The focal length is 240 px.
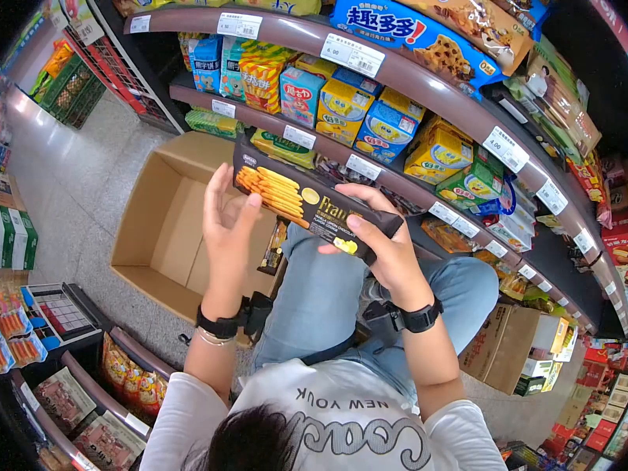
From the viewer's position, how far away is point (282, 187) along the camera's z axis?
259 mm

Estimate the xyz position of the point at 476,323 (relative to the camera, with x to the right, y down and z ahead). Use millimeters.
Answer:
(359, 198, 425)

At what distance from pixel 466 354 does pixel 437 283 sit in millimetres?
569

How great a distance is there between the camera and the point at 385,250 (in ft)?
0.758

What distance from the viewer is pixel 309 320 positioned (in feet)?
1.371

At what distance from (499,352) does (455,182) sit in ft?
2.197

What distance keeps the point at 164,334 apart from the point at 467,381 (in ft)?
4.644

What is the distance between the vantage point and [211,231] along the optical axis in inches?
10.19

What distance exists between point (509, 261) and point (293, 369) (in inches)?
26.43

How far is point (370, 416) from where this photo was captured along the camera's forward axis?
23.2cm

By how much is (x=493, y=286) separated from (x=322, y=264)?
388 millimetres

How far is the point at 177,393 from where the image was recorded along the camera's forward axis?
23.6 centimetres

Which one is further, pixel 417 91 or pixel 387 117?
pixel 387 117

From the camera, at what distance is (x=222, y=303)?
0.880 ft

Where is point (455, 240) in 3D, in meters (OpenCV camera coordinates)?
(0.445, 0.017, 0.674)

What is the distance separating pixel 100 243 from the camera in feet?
2.682

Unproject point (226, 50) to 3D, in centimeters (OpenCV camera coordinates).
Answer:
(-19.9, -40.6, 39.3)

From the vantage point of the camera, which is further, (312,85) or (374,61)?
(312,85)

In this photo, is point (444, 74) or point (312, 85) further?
point (312, 85)

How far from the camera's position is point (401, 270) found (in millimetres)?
238

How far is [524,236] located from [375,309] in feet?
1.801
